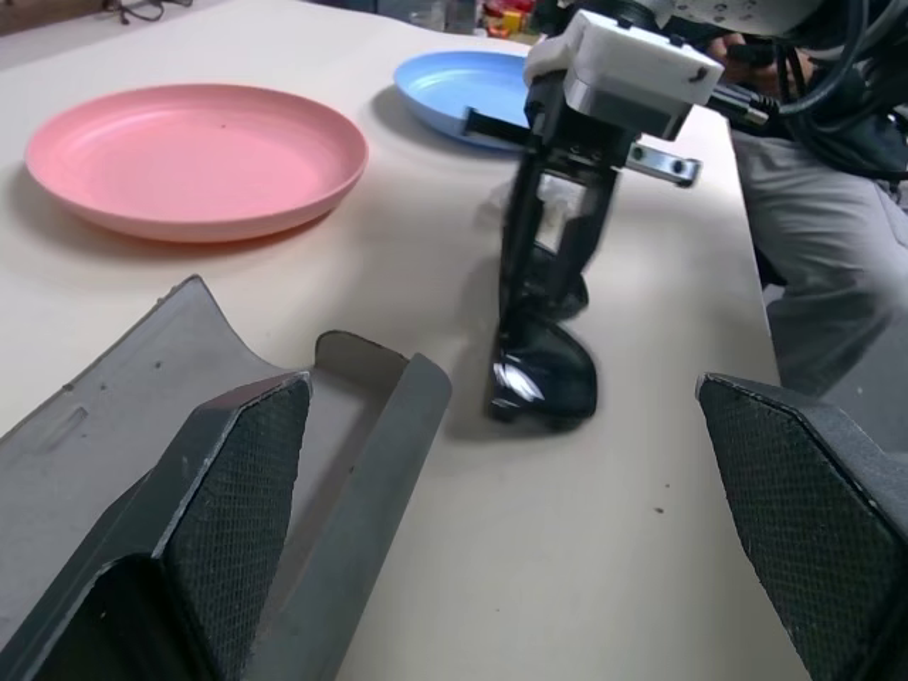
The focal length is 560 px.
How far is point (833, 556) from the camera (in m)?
0.066
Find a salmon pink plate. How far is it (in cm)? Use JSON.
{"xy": [196, 163], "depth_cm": 35.9}
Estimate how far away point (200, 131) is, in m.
0.393
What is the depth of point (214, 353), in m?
0.227
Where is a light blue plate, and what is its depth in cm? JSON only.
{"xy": [440, 84], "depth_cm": 51.7}
